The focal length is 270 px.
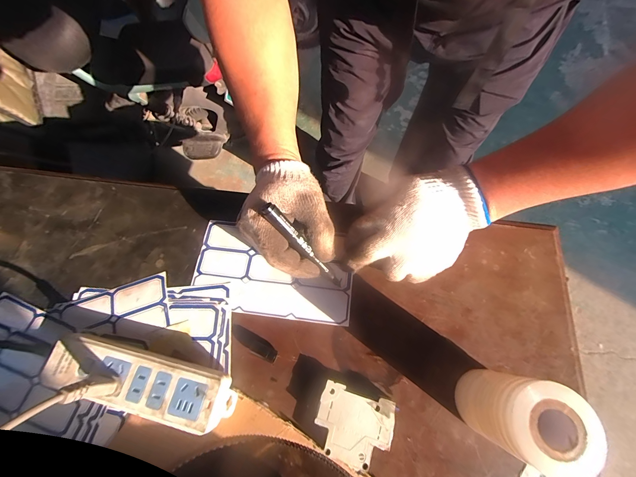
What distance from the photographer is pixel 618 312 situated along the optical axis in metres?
0.994

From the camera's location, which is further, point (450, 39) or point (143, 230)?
point (450, 39)

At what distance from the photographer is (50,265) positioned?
37.4 centimetres

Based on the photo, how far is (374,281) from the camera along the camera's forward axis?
346 mm

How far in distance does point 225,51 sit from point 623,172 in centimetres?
39.9

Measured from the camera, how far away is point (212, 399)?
0.274m

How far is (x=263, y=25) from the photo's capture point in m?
0.309

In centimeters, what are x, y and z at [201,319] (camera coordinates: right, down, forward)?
(-14.3, 10.0, 33.3)

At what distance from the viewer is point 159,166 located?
4.119ft

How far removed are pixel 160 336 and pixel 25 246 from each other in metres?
0.256

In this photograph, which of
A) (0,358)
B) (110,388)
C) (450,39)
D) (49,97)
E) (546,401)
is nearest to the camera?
(546,401)

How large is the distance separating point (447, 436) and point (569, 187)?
27.1 centimetres

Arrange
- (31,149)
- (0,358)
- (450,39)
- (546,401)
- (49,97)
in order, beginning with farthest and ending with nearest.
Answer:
(49,97)
(31,149)
(450,39)
(0,358)
(546,401)

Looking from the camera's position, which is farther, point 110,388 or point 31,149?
point 31,149

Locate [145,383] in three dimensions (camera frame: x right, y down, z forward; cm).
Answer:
(-17.9, 15.1, 28.3)

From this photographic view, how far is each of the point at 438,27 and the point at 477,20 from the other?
0.058m

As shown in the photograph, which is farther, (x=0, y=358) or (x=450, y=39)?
(x=450, y=39)

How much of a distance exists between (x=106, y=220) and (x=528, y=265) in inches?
22.71

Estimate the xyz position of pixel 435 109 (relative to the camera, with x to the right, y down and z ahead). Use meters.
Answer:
(0.313, -0.343, 0.726)

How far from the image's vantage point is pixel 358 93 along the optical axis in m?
0.582

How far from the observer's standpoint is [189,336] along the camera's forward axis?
328 mm

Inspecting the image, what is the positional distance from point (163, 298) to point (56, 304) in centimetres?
14.3

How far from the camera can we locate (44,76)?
104.1 cm
